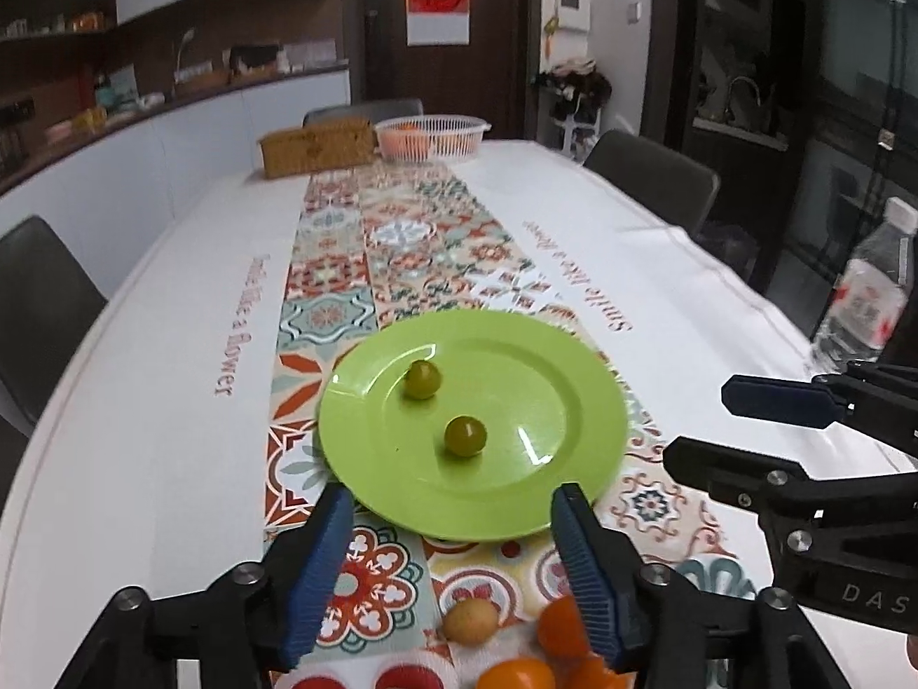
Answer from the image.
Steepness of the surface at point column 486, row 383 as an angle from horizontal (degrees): 3 deg
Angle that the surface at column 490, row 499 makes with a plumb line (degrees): 66 deg
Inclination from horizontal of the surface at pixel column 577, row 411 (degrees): 29 deg
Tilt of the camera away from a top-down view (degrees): 52 deg
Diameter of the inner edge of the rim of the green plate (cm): 19 cm
